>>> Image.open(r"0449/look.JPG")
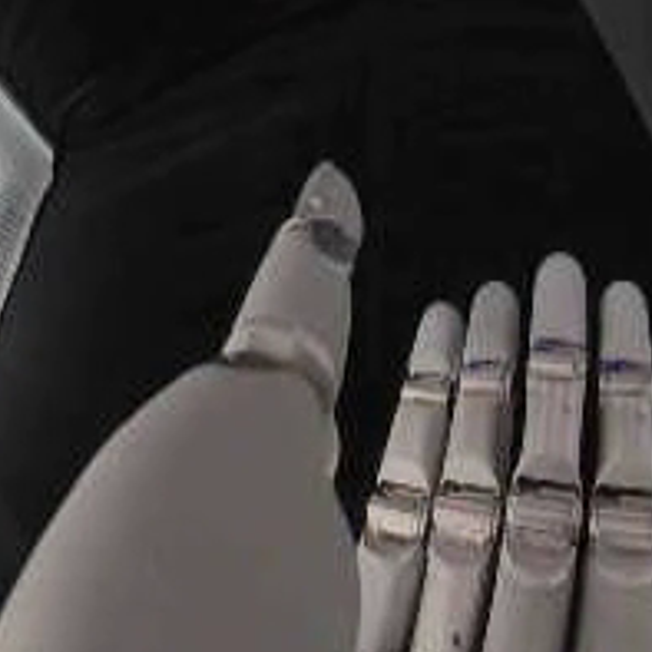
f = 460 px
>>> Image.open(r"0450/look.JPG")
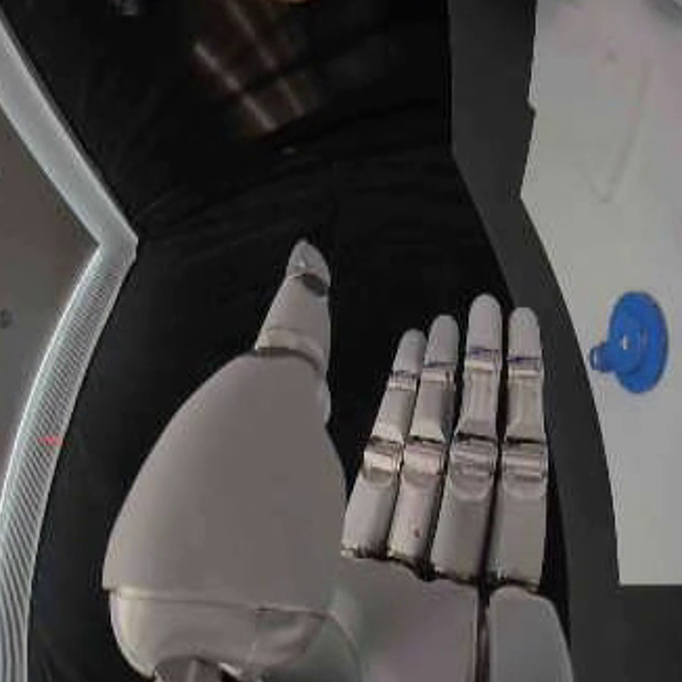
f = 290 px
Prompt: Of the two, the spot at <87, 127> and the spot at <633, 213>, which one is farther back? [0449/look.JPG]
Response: the spot at <87, 127>

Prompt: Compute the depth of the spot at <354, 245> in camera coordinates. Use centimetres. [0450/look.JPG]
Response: roughly 92.5 cm

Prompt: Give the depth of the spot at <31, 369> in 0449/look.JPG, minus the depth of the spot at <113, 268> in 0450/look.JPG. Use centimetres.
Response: -23.5 cm

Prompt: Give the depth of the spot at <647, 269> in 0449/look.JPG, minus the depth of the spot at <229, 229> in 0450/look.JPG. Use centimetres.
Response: -63.7 cm

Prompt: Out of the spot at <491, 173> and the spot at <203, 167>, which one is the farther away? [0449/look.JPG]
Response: the spot at <203, 167>

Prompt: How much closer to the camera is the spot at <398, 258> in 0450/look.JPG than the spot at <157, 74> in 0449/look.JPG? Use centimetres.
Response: 51.3 cm

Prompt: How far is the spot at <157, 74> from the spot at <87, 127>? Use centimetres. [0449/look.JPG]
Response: roughly 40.8 cm

